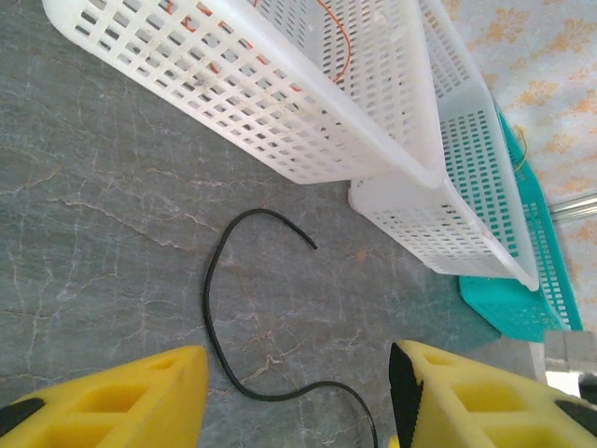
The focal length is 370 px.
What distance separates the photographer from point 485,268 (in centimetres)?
38.9

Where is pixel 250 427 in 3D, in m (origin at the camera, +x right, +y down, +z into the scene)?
(-0.025, 0.115, 0.207)

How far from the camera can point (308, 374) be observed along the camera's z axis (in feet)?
0.830

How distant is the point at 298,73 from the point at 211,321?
138 millimetres

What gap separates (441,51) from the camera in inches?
20.26

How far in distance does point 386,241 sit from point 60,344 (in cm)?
31.5

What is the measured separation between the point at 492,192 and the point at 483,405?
473 mm

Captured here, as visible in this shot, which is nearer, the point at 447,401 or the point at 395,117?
the point at 447,401

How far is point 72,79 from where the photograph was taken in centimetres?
18.9

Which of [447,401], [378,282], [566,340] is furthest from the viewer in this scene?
[378,282]

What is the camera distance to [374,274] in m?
0.357

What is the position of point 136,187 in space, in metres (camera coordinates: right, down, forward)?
(-0.085, -0.020, 0.199)

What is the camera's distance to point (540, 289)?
41.8 cm

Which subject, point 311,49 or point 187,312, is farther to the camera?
point 311,49

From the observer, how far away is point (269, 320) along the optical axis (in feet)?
0.791

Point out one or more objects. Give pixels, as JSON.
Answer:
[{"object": "black cable", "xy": [207, 309]}]

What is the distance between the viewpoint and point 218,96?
19.8 cm

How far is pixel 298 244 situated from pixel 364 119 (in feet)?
0.427
